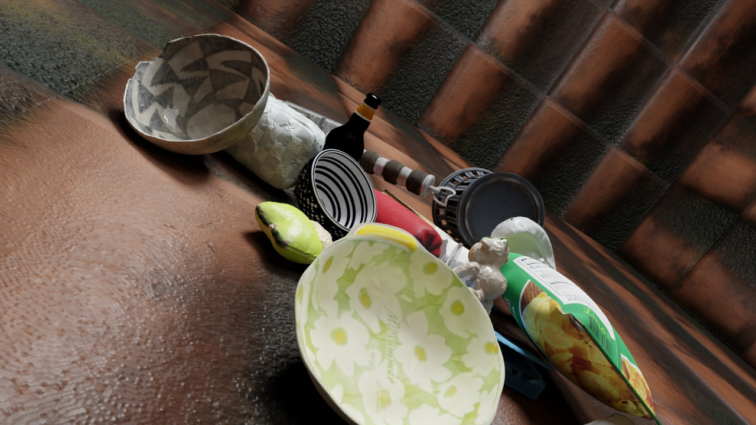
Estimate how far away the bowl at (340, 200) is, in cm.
73.2
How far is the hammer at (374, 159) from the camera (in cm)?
90.4
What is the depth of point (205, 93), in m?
0.644
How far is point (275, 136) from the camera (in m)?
0.723
